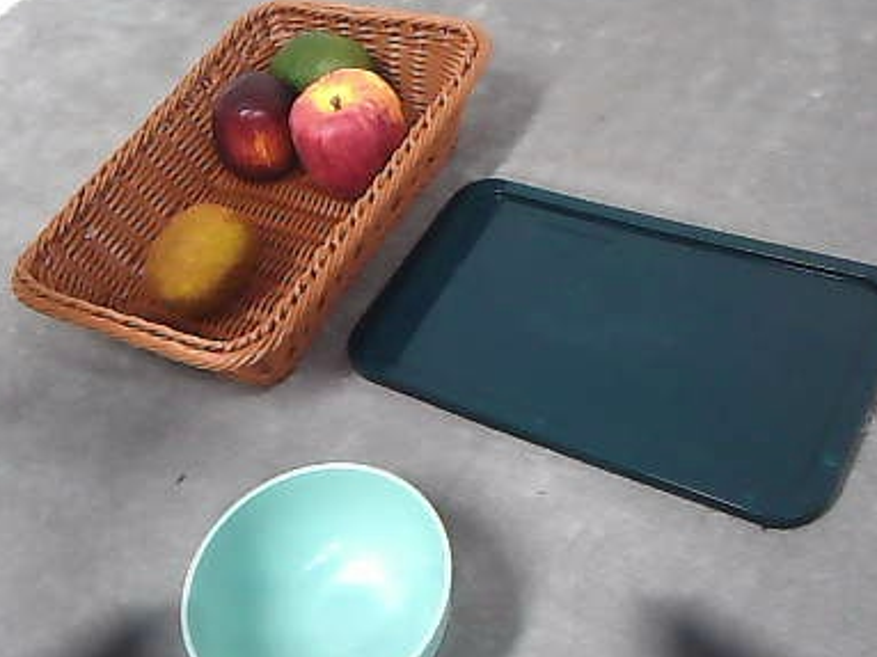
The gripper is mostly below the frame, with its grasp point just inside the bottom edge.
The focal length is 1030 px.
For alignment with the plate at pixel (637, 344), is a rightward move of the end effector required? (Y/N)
Y.
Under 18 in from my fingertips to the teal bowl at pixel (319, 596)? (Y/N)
Y.
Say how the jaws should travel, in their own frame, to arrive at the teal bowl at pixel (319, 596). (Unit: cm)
left: 3.9; down: 19.6; forward: 31.0
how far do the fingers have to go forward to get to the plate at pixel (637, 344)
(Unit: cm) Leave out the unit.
41.2
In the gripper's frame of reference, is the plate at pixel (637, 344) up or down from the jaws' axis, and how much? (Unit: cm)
down: 10.6
